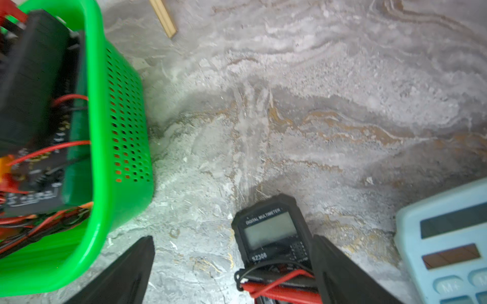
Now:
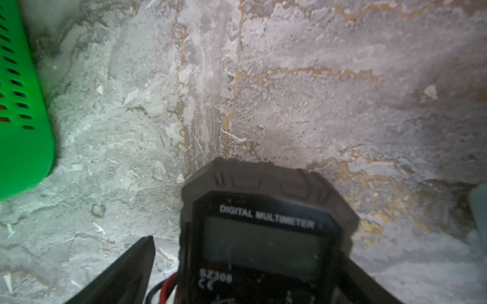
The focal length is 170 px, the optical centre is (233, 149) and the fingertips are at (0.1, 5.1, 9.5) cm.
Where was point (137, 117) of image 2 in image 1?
[206, 177]
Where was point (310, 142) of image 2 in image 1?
[307, 201]
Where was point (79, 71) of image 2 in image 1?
[173, 148]
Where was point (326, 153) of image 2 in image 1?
[316, 208]
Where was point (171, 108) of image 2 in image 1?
[227, 174]
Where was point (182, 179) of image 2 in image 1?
[231, 217]
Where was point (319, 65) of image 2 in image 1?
[311, 160]
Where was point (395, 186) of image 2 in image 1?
[355, 231]
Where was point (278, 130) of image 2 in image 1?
[289, 193]
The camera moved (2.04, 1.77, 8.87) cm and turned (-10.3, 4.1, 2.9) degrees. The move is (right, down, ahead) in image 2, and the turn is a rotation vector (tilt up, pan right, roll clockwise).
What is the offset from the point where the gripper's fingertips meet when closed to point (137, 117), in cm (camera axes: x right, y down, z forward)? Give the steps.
Same point in image 1: (206, 177)
Lens distortion: small
With the camera's turn undone = (206, 177) rotated by (10.3, -4.1, -2.9) degrees = (194, 148)
Parallax in x = 194 - 137 = 57 px
Pixels from centre = 194 - 233 = -39 px
Depth = (focal length * move right - pixels from centre * move ahead) / parallax = (170 * 2.04 - (-39) * 8.87) / 57 = (346.8 - (-345.93)) / 57 = 692.73 / 57 = 12.2 cm
Right of the camera: about -6.9 cm
Down from the camera: about -2.1 cm
Offset = (right, down, depth) - fingertips = (-6.9, -2.1, 12.2) - (0.1, 5.1, 9.5) = (-7.0, -7.2, 2.7) cm
Would closing now pinch that exact spot? no
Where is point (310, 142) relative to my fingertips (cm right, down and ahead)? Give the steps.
Same point in image 1: (307, 201)
Lens distortion: small, but non-square pixels can throw off triangulation
Estimated depth: about 9.8 cm
Right of the camera = (x - centre x) * depth / focal length = (310 - 233) * 9.8 / 170 = 4.4 cm
Down from the camera = (y - centre y) * depth / focal length = (142 - 149) * 9.8 / 170 = -0.4 cm
Offset = (right, down, depth) - fingertips = (4.4, -0.4, 9.8) - (0.1, 5.1, 9.5) = (4.3, -5.5, 0.3) cm
Would closing now pinch that exact spot? no
